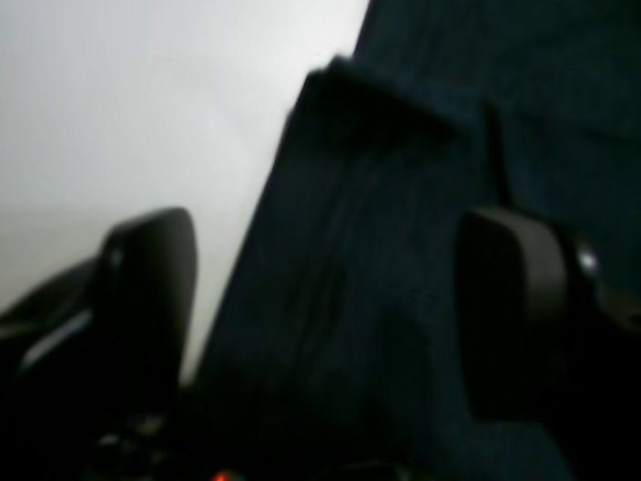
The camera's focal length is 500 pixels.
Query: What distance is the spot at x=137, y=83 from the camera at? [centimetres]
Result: 14.0 cm
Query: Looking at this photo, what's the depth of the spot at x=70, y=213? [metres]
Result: 0.129 m
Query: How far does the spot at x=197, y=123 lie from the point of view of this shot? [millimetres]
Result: 142 mm
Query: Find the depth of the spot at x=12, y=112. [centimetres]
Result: 13.0 cm
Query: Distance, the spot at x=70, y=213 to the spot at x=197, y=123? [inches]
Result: 1.6 in
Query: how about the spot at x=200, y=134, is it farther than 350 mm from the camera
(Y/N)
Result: N
